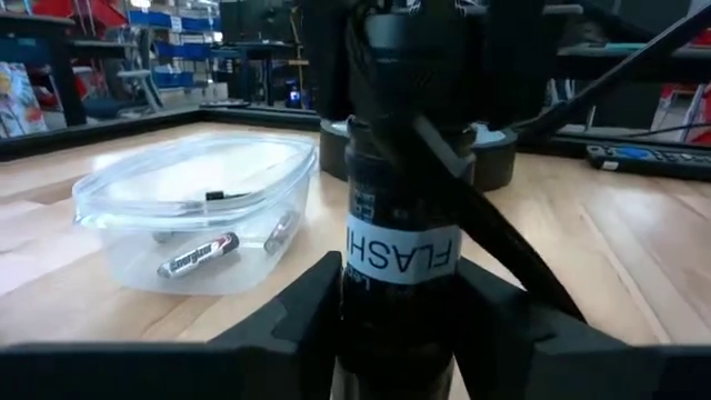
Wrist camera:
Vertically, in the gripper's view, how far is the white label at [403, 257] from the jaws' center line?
Up 2.0cm.
